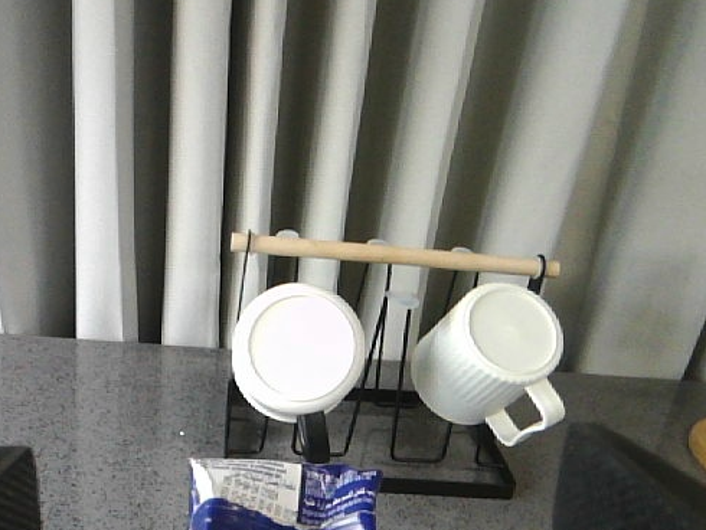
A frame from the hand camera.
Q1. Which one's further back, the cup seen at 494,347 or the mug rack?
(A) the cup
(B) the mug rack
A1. B

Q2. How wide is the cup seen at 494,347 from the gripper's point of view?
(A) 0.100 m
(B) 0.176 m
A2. A

